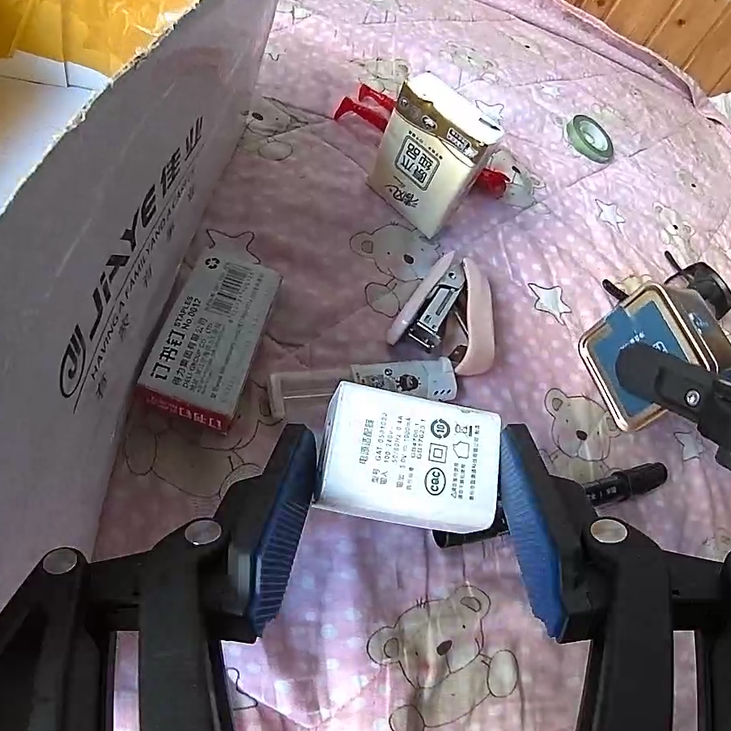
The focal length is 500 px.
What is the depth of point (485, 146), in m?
0.218
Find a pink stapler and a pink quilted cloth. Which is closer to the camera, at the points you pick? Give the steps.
Pink stapler: pixel (447, 316), depth ≈ 22.9 cm
Pink quilted cloth: pixel (406, 677), depth ≈ 14.4 cm
Comparison: 14.4 < 22.9
Closer to the camera: pink quilted cloth
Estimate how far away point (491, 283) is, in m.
0.272
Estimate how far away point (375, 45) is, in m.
0.370
